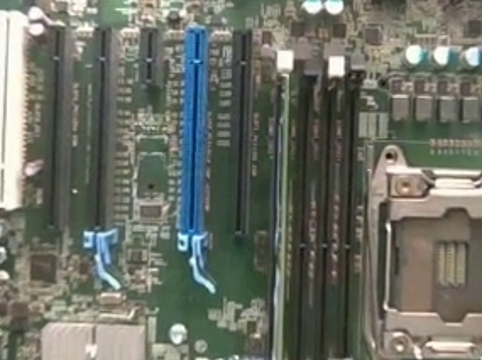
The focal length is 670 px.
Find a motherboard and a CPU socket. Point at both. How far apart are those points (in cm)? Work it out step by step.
Motherboard: pixel (279, 149), depth ≈ 29.6 cm
CPU socket: pixel (452, 234), depth ≈ 29.7 cm
Difference across the image ≈ 8.6 cm
Depth difference = 29.7 - 29.6 = 0.1 cm
Total distance = sqrt(difference across the image^2 + depth difference^2) = sqrt(8.6^2 + 0.1^2) = 8.6 cm
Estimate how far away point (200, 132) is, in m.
0.29
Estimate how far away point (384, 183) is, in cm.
29.9
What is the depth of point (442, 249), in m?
0.30
